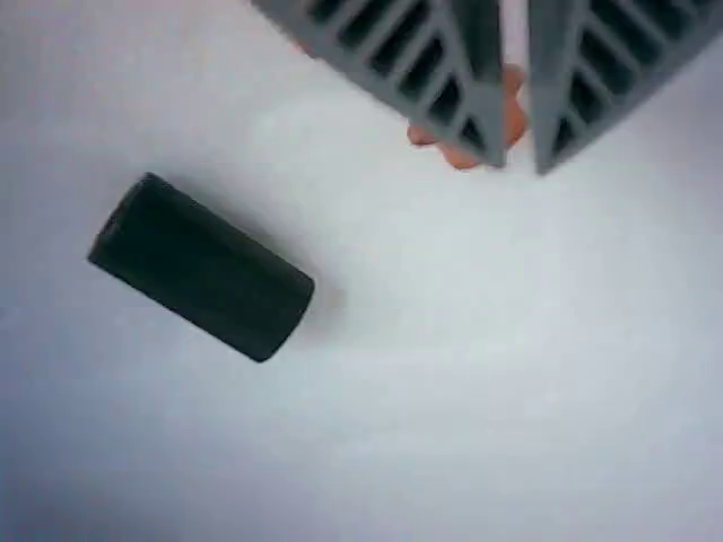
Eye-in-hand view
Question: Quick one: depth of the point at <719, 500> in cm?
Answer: 14.6

